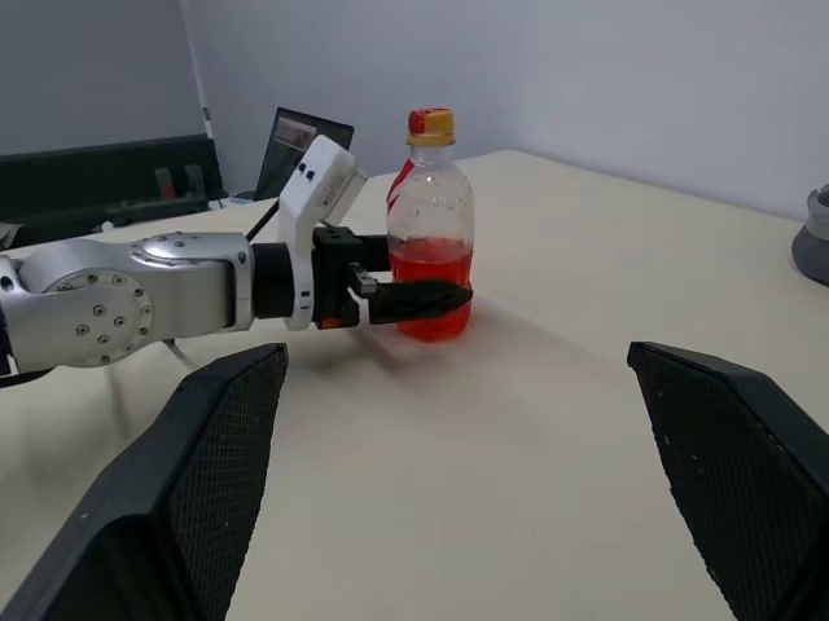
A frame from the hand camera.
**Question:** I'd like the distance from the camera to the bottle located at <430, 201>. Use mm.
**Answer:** 322 millimeters

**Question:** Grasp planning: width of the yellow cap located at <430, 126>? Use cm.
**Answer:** 2.7 centimeters

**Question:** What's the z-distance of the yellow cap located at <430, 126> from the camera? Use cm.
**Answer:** 31.4 centimeters

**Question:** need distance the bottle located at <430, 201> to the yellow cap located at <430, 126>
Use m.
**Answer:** 0.045 meters

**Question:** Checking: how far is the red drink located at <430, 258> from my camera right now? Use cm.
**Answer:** 33.5 centimeters

